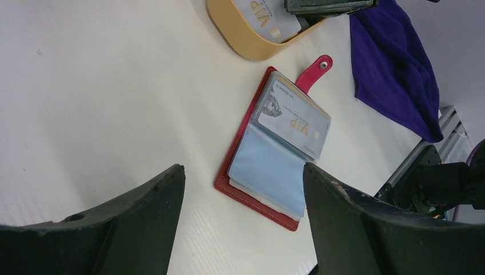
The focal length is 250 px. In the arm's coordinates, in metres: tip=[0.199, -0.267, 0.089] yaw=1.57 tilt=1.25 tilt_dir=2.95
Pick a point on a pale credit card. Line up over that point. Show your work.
Pale credit card: pixel (275, 24)
Spot straight below the gripper: (196, 184)
Offset right in the image ≈ 0.061 m
Offset up in the image ≈ 0.166 m
Image right, in the arm's axes = (cos(yaw), sin(yaw)) = (cos(1.57), sin(1.57)) = (0.001, 1.000)
Image up, in the arm's axes = (-sin(yaw), cos(yaw)) = (-1.000, 0.001)
Move = offset right * image right + offset up * image up = 0.061 * (0.001, 1.000) + 0.166 * (-1.000, 0.001) = (-0.166, 0.061) m
Goal = tip + move = (0.199, -0.267) + (-0.166, 0.061) = (0.033, -0.206) m
Length of the move = sqrt((-0.166)^2 + 0.061^2) = 0.177 m
Lined up before moving (within 0.02 m)? 0.177 >= 0.02, so no
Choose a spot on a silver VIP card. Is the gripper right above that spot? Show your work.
Silver VIP card: pixel (288, 114)
Spot straight below the gripper: (196, 184)
Offset right in the image ≈ 0.091 m
Offset up in the image ≈ 0.078 m
Image right, in the arm's axes = (cos(yaw), sin(yaw)) = (cos(1.57), sin(1.57)) = (0.001, 1.000)
Image up, in the arm's axes = (-sin(yaw), cos(yaw)) = (-1.000, 0.001)
Move = offset right * image right + offset up * image up = 0.091 * (0.001, 1.000) + 0.078 * (-1.000, 0.001) = (-0.078, 0.091) m
Goal = tip + move = (0.199, -0.267) + (-0.078, 0.091) = (0.121, -0.176) m
Length of the move = sqrt((-0.078)^2 + 0.091^2) = 0.120 m
Lined up (within 0.02 m)? 0.120 >= 0.02, so no
